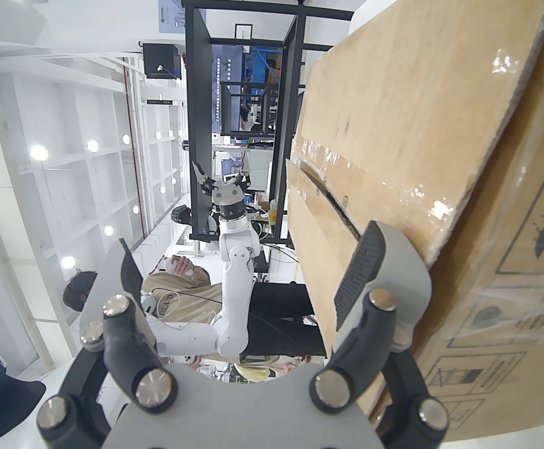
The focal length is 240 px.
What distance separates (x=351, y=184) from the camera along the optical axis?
0.160 m

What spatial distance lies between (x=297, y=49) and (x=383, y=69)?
757mm

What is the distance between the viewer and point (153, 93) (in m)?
4.539

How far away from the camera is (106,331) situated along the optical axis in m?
0.069

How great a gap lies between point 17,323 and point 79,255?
128.7 cm

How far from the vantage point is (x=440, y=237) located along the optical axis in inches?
3.32

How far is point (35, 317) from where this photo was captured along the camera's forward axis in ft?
10.950

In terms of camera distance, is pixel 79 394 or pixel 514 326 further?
pixel 514 326

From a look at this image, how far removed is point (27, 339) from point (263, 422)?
5275mm

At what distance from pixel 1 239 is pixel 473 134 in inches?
188.29

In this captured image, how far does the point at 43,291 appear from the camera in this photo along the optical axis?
325.4cm

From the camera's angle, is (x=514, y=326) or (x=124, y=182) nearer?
(x=514, y=326)

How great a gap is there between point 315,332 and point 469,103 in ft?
3.943

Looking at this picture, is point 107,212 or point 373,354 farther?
point 107,212

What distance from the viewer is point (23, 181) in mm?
3043

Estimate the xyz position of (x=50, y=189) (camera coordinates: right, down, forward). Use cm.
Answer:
(-353.5, -52.3, 346.8)

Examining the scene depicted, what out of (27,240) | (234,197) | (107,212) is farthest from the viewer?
(107,212)

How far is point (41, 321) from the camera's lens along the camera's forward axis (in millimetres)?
3374

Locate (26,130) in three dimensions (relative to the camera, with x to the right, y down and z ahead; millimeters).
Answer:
(-3584, -1350, 3038)

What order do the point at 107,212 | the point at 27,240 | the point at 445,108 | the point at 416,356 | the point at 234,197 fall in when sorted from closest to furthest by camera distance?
the point at 445,108
the point at 416,356
the point at 234,197
the point at 27,240
the point at 107,212

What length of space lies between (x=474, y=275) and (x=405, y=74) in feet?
0.293

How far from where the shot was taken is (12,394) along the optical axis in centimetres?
34.9

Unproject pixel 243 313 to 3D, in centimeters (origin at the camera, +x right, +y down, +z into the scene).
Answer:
(-7.6, 23.6, 61.7)
